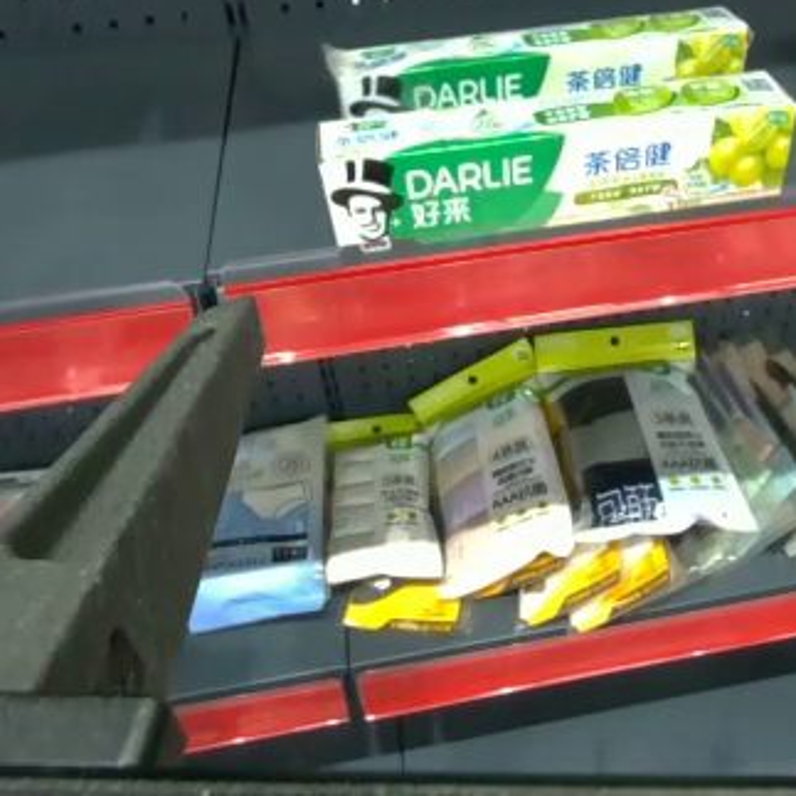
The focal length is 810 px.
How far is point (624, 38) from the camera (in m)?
0.436
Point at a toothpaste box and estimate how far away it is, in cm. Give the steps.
Pixel: (508, 166)
Opposite edges: (325, 188), (793, 134)
Apparent size = √((793 - 325)² + (188 - 134)²) = 471 px
Actual size ≈ 22.7 cm
Distance = focal length · actual size / apparent size = 810 · 22.7 / 471 = 39.0 cm
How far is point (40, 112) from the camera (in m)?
0.514
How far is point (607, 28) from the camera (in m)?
0.444
